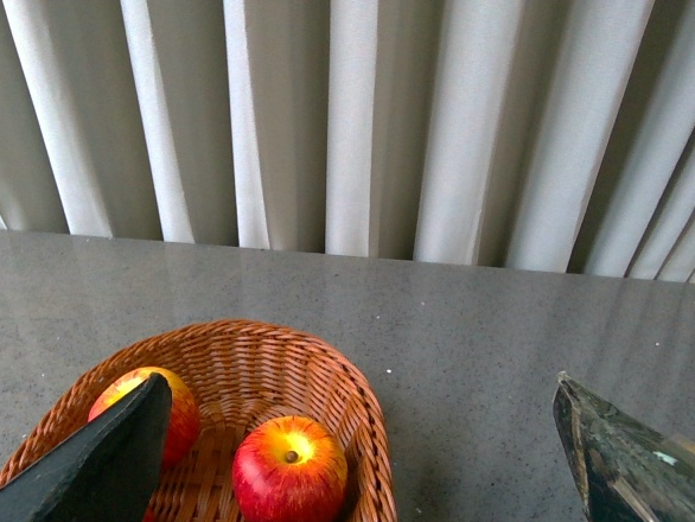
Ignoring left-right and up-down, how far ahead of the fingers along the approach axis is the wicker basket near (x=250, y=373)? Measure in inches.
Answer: 9.8
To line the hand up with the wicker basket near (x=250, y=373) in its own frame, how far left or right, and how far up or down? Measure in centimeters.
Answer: left 6.5 / down 20.3
